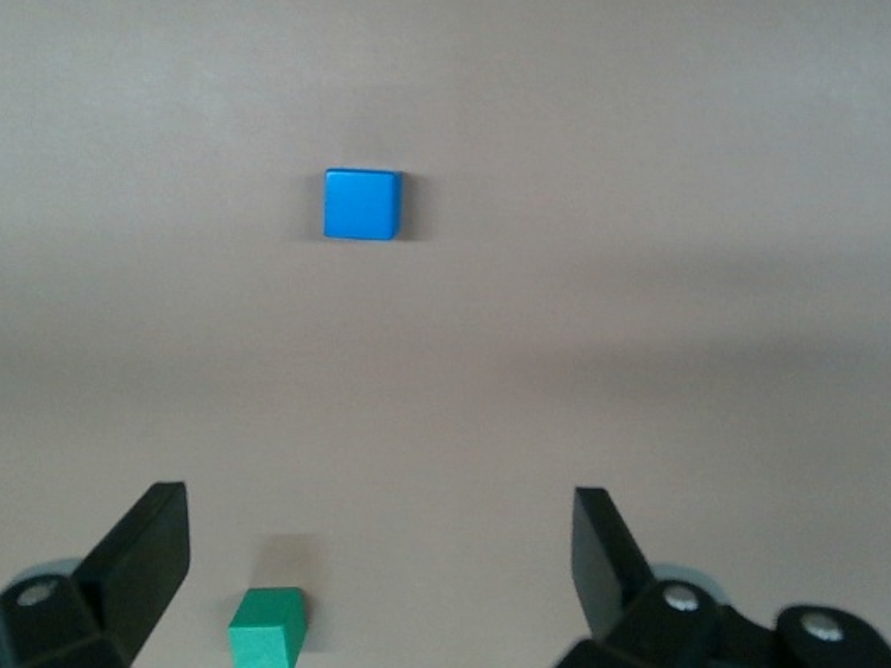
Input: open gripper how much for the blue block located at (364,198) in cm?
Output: 5.2
